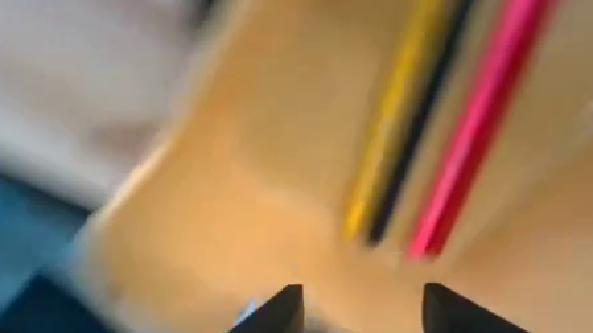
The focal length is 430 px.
In the wrist camera image, does the gripper need to move up or down to point straight at the red stick at (523, 13)? Answer: up
Approach-axis distance from fingertips to the red stick at (523, 13), please. [millimeters] Just the number. Answer: 60
Do I correct left or right to get aligned with the red stick at (523, 13)? Answer: right
